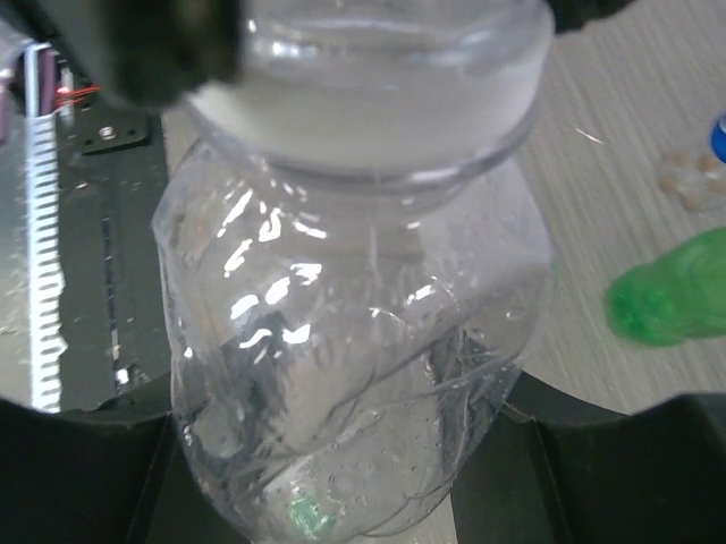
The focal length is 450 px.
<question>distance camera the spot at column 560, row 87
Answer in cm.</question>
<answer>Roughly 40.5 centimetres.</answer>
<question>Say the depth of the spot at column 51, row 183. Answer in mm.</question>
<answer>Roughly 398 millimetres.</answer>
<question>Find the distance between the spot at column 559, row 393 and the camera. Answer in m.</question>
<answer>Roughly 0.082 metres.</answer>
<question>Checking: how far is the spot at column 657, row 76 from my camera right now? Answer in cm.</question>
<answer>Roughly 40.4 centimetres.</answer>
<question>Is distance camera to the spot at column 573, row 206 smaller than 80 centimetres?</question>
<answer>Yep.</answer>
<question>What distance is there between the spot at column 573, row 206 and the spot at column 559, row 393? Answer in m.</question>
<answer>Roughly 0.333 metres.</answer>
